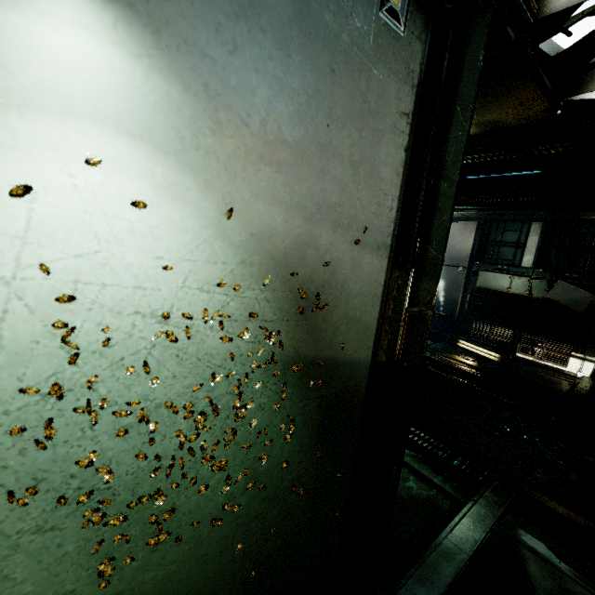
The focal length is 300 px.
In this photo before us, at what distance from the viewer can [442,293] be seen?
39.0ft

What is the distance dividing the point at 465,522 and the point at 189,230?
14.1ft

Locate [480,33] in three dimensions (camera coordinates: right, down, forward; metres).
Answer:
(0.84, -1.21, 1.37)

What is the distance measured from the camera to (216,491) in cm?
98

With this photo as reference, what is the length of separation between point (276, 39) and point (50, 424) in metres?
1.03

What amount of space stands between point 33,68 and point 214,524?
1.14 metres

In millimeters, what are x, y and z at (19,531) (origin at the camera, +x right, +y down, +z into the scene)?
(-620, 521, 663)

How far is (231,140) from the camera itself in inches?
30.3

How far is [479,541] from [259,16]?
4.51 m

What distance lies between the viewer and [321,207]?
100 cm

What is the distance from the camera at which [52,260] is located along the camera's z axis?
0.60m

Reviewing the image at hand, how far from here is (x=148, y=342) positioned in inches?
29.5

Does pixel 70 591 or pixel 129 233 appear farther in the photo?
pixel 70 591

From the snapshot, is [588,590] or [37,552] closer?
[37,552]

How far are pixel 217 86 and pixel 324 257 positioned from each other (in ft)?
1.90

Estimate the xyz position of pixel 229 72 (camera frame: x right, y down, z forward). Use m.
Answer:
(-0.17, -0.55, 0.73)

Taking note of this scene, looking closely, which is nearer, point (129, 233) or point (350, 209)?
point (129, 233)

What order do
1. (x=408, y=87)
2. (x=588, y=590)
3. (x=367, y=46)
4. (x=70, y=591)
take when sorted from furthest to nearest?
(x=588, y=590) → (x=408, y=87) → (x=367, y=46) → (x=70, y=591)

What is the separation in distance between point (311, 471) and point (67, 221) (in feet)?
4.11

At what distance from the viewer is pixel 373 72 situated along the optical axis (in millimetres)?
1018

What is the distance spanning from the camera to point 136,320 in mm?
719

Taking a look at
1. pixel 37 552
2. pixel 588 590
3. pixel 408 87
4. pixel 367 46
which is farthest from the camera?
pixel 588 590

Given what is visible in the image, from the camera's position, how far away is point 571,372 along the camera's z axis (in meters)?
8.93
